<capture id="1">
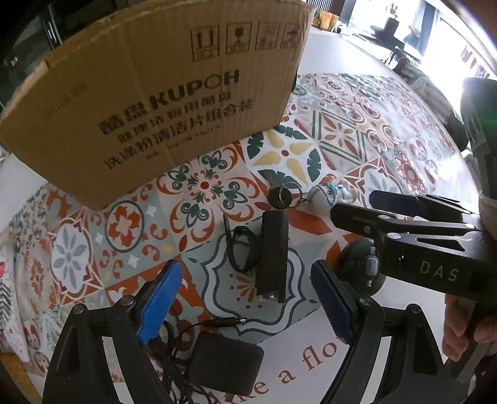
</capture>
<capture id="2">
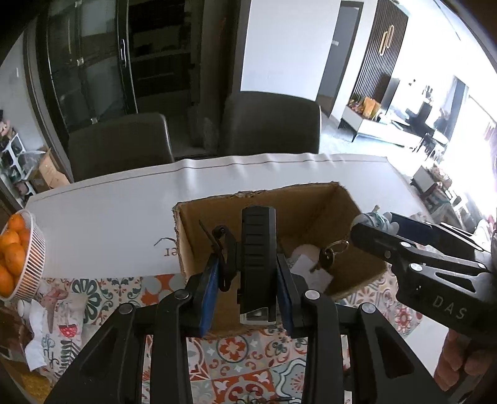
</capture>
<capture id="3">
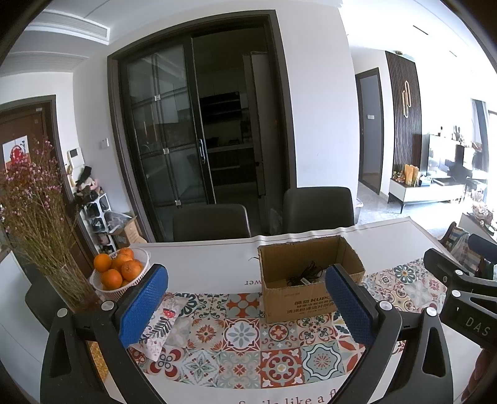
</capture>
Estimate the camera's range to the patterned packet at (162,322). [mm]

400 mm.

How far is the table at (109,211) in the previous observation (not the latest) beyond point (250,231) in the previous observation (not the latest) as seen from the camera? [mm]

252 mm.

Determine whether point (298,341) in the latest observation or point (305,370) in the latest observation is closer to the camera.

Point (305,370) in the latest observation.

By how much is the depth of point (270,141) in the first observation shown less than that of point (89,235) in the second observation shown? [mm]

117 mm.

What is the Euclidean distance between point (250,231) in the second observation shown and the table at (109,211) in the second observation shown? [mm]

412 mm.

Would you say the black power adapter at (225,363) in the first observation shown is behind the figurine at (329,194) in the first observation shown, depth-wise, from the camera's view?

No.

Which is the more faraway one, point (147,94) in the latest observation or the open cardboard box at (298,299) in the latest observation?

Point (147,94) in the latest observation.

